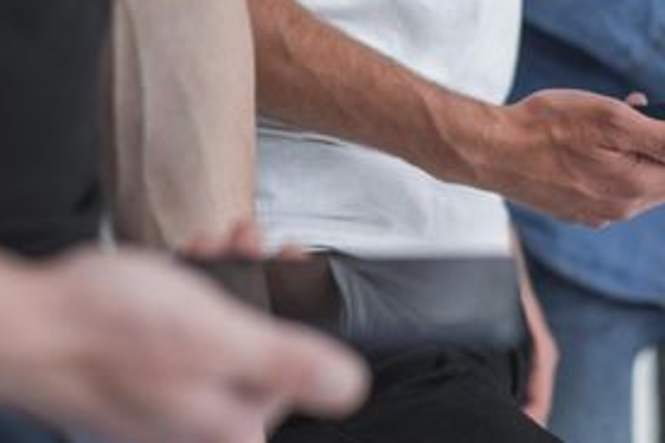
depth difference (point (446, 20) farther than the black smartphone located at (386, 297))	0.26 m
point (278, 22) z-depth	1.21 m
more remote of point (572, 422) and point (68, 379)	Point (572, 422)
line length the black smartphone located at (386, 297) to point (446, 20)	0.30 m
